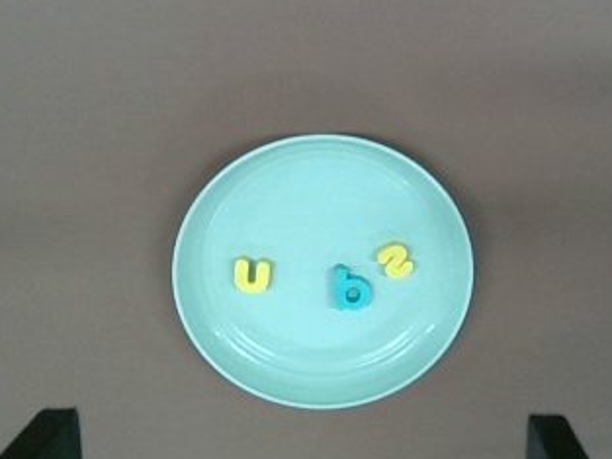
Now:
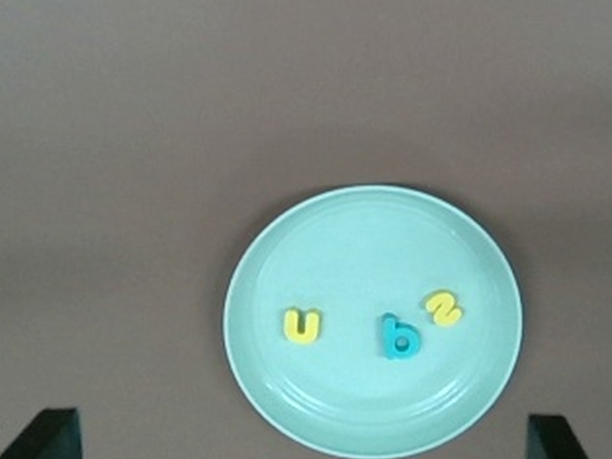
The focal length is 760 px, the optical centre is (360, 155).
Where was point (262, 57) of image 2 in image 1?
out of view
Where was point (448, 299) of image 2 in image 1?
[401, 252]
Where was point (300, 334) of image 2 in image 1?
[250, 284]
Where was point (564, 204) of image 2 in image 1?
[519, 159]
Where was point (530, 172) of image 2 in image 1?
[487, 126]
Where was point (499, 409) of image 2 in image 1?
[448, 360]
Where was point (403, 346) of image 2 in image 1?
[354, 297]
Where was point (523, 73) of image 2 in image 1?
[483, 25]
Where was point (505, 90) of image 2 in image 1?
[465, 42]
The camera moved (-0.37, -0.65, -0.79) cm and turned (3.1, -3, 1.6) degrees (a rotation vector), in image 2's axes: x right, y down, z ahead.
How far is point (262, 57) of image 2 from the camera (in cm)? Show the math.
Match in image 1: out of view, so can't triangulate
Depth ≈ 48.4 cm
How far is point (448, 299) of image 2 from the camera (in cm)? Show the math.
Match in image 1: (401, 252)
Lens distortion: small
Corrected for the turn = (401, 252) rotated by (-3.1, 3, -1.6) degrees = (445, 293)
Disparity in y = 293 − 299 = -6 px, too small to triangulate
Depth ≈ 51.3 cm
